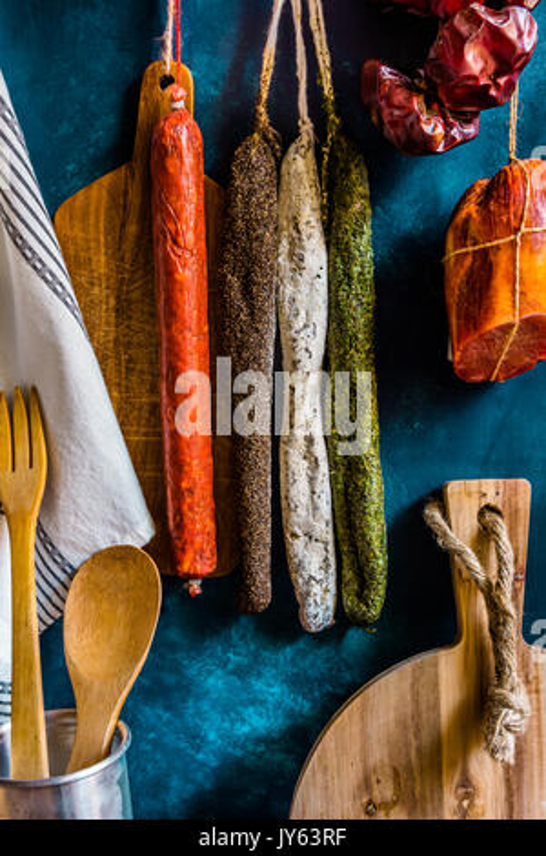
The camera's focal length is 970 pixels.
A string stretched from the white mold covered salami at (306, 385) to the orange chorizo sausage at (184, 339) would measure 9 cm.
The hanging twine string at (501, 627) has a depth from the camera of 65 cm.
The distance between the camera and the white mold covered salami at (306, 385) comes out to 66 cm.
The camera sees the wooden spoon at a depth of 62 cm.
